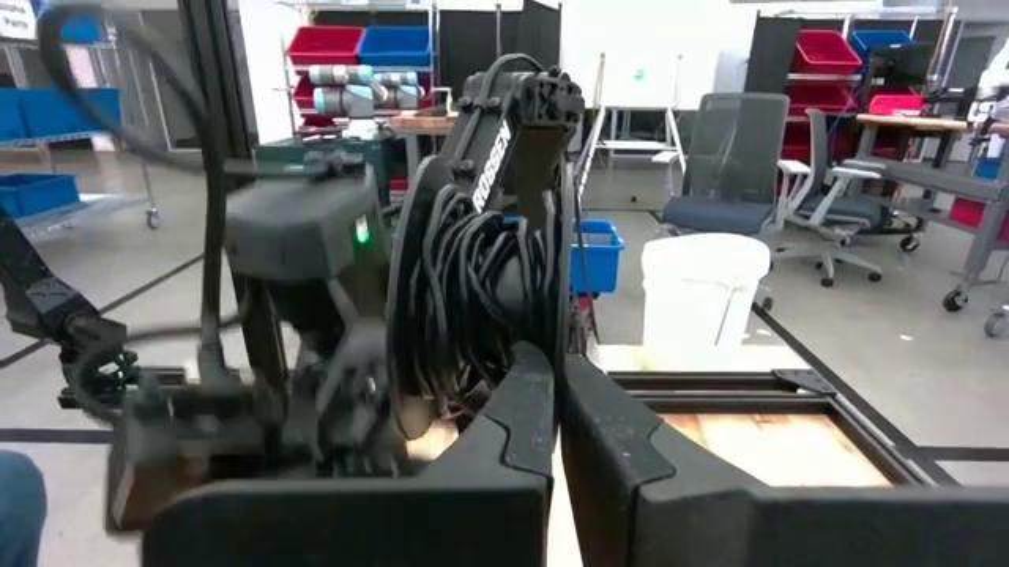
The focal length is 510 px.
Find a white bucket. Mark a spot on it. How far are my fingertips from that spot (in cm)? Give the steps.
Where the fingertips would meet: pixel (556, 372), depth ≈ 10.9 cm
White bucket: pixel (705, 268), depth ≈ 167.1 cm
Forward = object depth − fingertip depth = 167.1 − 10.9 = 156.2 cm
Right of the fingertips ≈ 64.1 cm
Down from the fingertips ≈ -7.5 cm
Total distance = √(forward² + right² + down²) = √(156.2² + 64.1² + (-7.5)²) = 169.0 cm
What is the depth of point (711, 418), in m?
0.65
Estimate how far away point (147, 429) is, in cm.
18.1
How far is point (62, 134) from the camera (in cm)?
323.1
